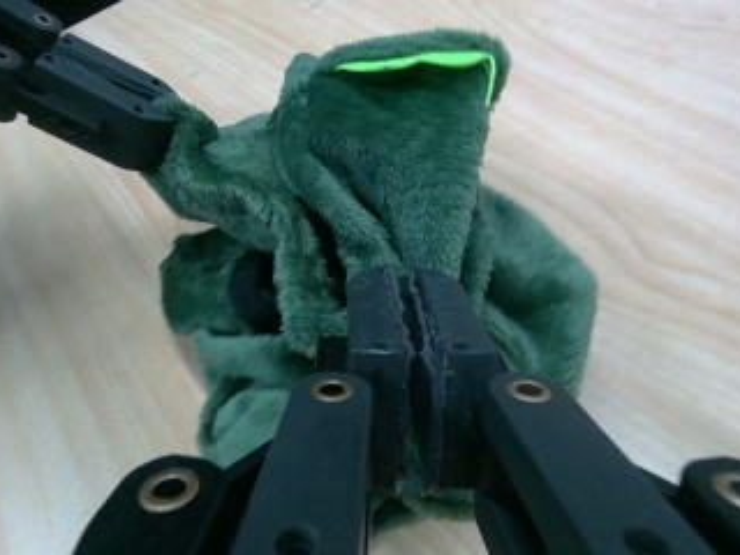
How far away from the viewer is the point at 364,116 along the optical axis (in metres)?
0.126

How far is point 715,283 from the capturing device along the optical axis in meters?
0.182

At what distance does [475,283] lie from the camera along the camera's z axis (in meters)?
0.122

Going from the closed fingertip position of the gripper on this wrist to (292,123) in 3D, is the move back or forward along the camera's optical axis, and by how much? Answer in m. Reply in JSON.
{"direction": "forward", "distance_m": 0.029}

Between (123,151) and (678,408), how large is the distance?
0.630ft

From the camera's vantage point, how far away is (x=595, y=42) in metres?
0.277

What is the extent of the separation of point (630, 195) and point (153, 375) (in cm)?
20.8

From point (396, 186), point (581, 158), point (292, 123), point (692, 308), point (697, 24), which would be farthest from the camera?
point (697, 24)

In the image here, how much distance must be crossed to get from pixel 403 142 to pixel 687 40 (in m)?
0.233

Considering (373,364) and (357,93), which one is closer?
(373,364)

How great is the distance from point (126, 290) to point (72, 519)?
98 mm

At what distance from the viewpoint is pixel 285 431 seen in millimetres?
60

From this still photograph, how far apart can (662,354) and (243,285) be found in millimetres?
140

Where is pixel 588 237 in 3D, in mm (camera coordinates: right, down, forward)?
(87, -16, 202)

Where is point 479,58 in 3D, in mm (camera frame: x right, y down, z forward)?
(27, -54, 124)

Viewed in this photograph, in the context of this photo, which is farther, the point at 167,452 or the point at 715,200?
the point at 715,200

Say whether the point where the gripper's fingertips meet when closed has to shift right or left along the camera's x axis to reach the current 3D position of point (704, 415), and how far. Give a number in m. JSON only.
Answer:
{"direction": "right", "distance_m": 0.097}

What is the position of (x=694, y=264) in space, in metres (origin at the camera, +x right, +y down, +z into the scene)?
(0.119, -0.005, 0.187)

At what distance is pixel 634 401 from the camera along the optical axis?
163mm

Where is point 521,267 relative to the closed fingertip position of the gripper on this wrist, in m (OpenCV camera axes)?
(0.034, -0.009, 0.021)

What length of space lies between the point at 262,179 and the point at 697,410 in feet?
0.497

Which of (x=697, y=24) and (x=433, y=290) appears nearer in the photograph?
(x=433, y=290)

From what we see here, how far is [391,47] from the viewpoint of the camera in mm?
124

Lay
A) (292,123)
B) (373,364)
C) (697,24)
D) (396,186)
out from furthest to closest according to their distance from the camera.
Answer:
(697,24) → (292,123) → (396,186) → (373,364)

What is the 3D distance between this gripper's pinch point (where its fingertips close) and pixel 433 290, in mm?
21

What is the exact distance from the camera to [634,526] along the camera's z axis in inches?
1.87

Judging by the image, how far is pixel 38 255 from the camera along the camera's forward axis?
9.93 inches
